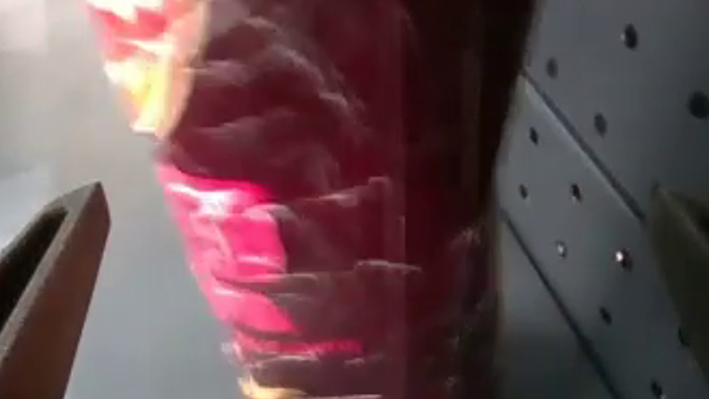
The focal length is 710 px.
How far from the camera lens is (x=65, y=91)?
332 millimetres

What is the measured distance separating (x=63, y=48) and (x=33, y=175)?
0.092m

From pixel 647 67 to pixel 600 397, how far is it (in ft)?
0.343

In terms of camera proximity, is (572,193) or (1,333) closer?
(1,333)

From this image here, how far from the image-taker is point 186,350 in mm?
234

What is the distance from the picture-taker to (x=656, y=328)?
0.178m

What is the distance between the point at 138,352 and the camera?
0.765 feet

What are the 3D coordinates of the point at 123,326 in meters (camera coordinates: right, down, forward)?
(-0.080, 0.044, 0.240)

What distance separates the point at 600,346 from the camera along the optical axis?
0.210 m

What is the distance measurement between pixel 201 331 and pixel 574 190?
0.426 ft

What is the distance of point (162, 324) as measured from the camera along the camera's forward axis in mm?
241

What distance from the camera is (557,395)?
213 mm

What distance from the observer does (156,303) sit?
0.812 ft

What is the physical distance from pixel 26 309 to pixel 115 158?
8.81 inches

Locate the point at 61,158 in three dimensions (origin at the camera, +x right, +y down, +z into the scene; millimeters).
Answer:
(-126, -17, 300)

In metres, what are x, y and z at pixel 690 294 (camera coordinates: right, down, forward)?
(0.051, 0.015, 0.108)

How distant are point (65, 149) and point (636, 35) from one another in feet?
0.778

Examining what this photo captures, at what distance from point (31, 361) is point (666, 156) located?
0.437 ft

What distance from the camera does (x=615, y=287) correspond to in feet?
0.632
